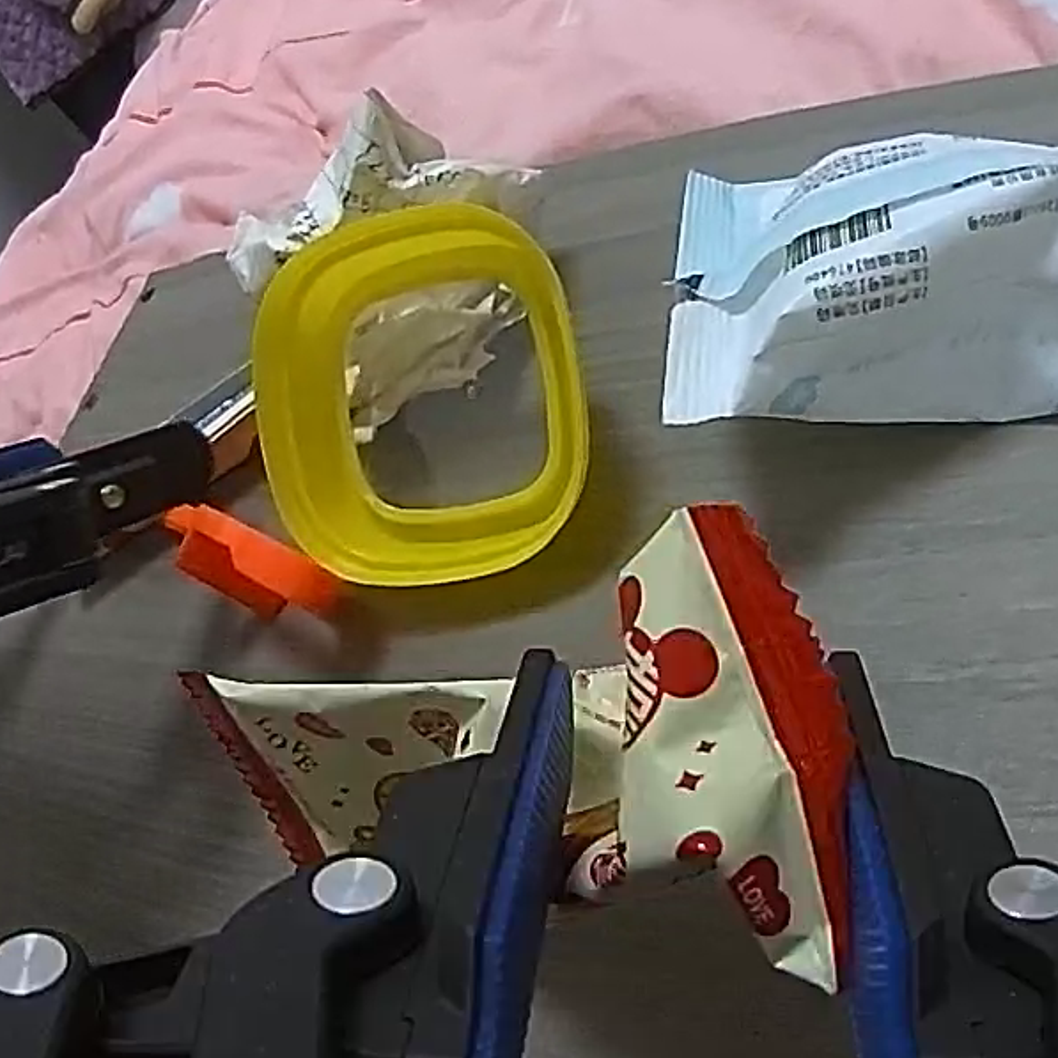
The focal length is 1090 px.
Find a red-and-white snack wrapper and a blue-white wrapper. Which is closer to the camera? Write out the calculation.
Red-and-white snack wrapper: pixel (718, 715), depth: about 11.3 cm
Blue-white wrapper: pixel (975, 307), depth: about 17.6 cm
Depths: 11.3 < 17.6
Closer: red-and-white snack wrapper
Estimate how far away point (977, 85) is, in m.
0.248
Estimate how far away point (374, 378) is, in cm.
23.1
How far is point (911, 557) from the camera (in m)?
0.181
